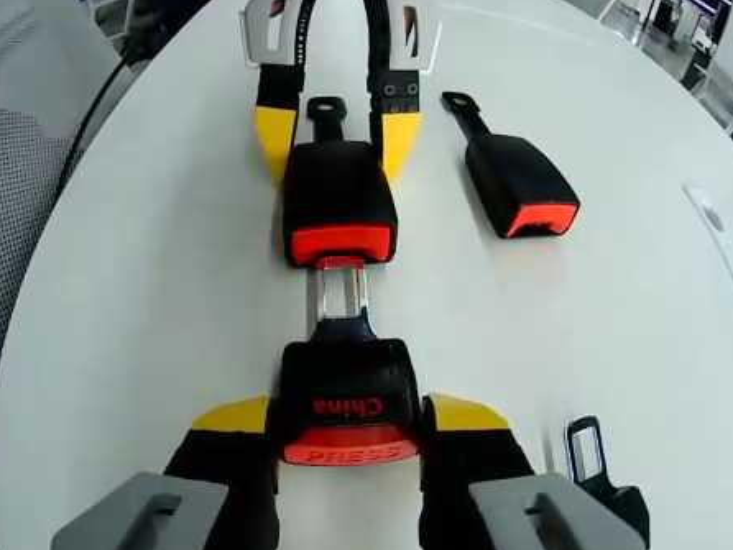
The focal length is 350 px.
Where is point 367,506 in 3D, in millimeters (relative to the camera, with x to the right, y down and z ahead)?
(2, 88, 111)

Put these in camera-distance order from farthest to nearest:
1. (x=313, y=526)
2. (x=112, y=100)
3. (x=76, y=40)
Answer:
(x=112, y=100), (x=76, y=40), (x=313, y=526)

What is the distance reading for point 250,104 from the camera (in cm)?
23.8

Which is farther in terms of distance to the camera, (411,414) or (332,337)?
(332,337)

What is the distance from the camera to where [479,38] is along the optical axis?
0.37 metres

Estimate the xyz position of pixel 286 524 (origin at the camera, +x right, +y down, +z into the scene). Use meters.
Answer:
(-0.027, 0.094, 0.104)

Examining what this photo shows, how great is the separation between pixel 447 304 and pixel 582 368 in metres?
0.08

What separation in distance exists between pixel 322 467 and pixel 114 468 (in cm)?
9.0

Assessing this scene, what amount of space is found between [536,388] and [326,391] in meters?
0.10

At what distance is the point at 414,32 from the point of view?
14.4 cm

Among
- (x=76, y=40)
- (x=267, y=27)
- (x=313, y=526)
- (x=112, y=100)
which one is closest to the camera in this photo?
(x=313, y=526)

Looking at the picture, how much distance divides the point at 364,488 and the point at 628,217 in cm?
26.0

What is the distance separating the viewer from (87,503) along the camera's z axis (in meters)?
0.09

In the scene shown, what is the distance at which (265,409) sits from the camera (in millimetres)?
97

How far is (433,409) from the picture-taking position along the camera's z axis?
100mm

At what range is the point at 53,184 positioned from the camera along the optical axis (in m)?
0.18

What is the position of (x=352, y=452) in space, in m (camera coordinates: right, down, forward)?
(-0.004, 0.060, 0.107)

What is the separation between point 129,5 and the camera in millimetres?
890

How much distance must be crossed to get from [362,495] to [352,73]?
0.31 m

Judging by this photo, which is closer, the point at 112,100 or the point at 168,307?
the point at 168,307

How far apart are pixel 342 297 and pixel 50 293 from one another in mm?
167

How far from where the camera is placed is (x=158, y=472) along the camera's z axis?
0.10 metres

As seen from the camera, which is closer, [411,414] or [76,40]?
[411,414]
